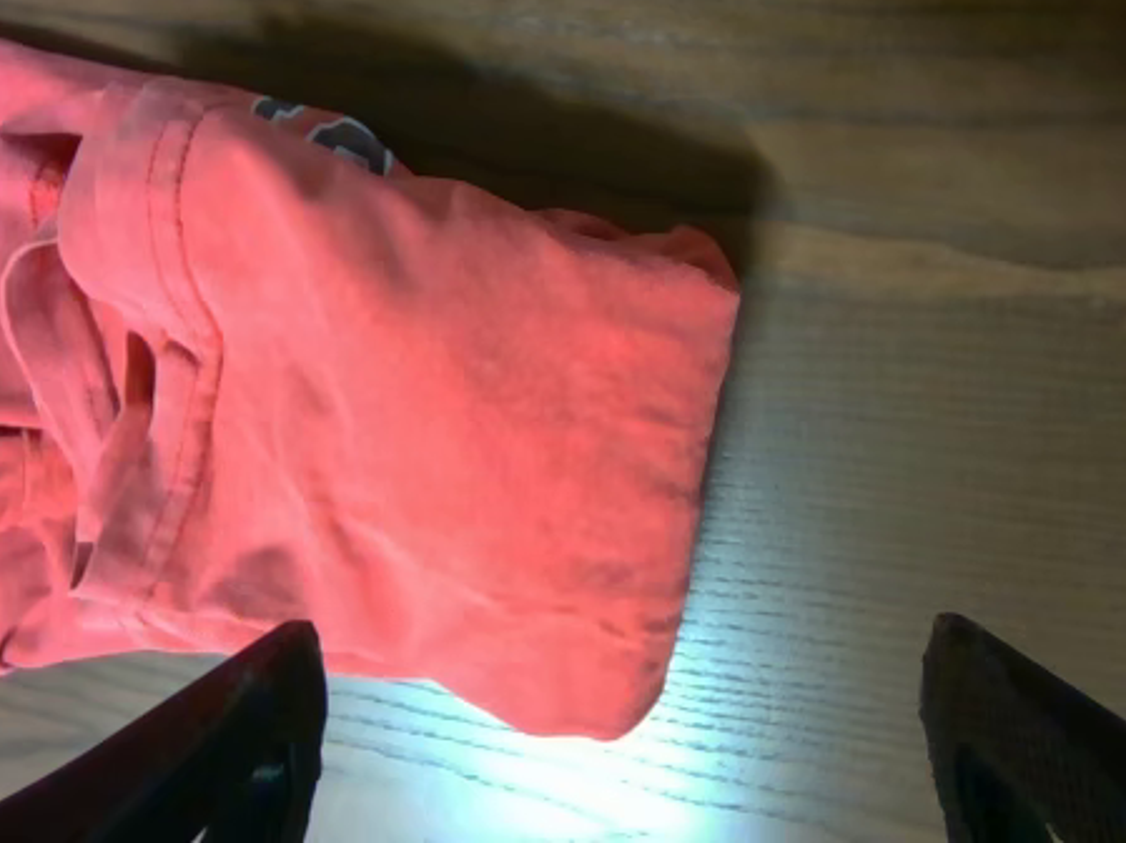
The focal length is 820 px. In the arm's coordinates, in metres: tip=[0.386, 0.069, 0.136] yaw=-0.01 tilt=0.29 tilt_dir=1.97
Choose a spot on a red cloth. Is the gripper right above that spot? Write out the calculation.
Red cloth: pixel (254, 387)
Going straight down, the gripper lands at: (669, 467)
Gap right in the picture ~ -0.103 m
Gap up in the picture ~ 0.017 m
Picture right, in the arm's axes = (cos(yaw), sin(yaw)) = (cos(-0.01), sin(-0.01)) = (1.000, -0.010)
Picture up, in the arm's axes = (-sin(yaw), cos(yaw)) = (0.010, 1.000)
Move = gap right * picture right + gap up * picture up = -0.103 * (1.000, -0.010) + 0.017 * (0.010, 1.000) = (-0.103, 0.018) m
Goal = tip + move = (0.386, 0.069) + (-0.103, 0.018) = (0.283, 0.087) m
Distance to move = sqrt((-0.103)**2 + 0.018**2) = 0.105 m
Lined up (within 0.02 m)? 0.105 >= 0.02, so no
